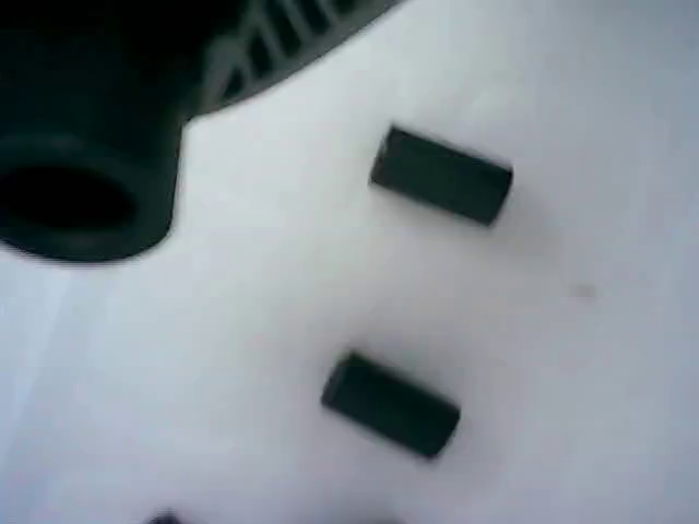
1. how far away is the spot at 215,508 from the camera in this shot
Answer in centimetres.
26.1 centimetres
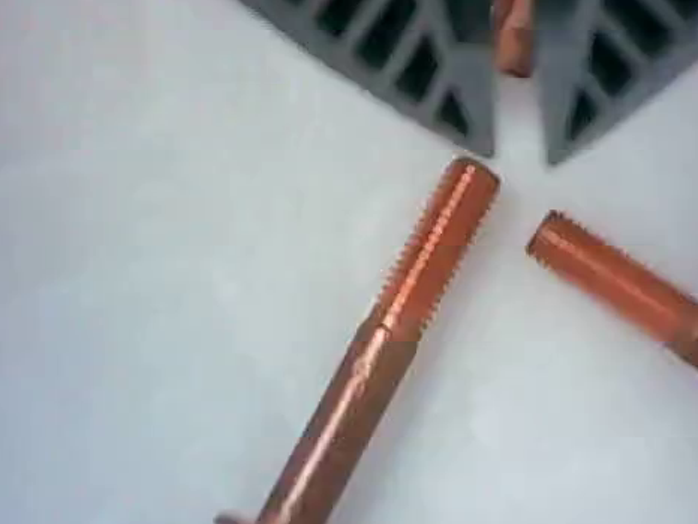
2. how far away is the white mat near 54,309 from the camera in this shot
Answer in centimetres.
20.0 centimetres
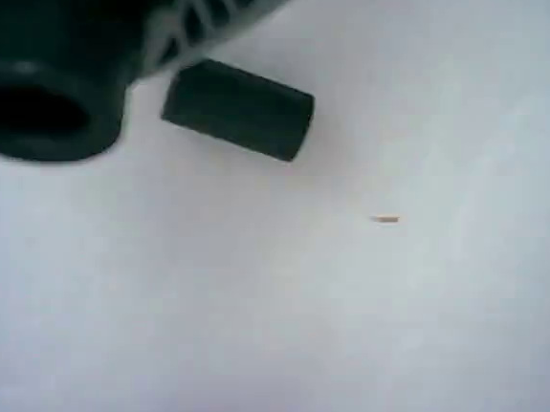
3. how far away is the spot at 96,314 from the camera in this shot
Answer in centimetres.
24.0 centimetres
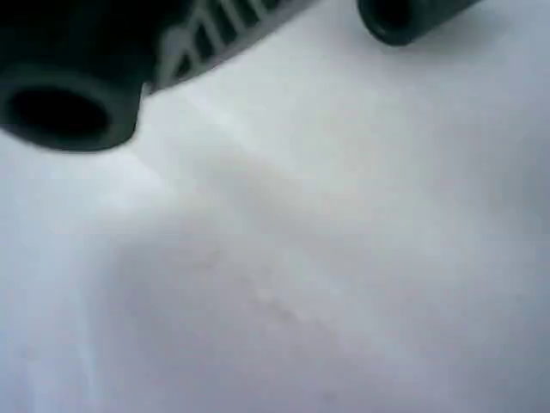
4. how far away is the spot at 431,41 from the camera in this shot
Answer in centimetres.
13.4 centimetres
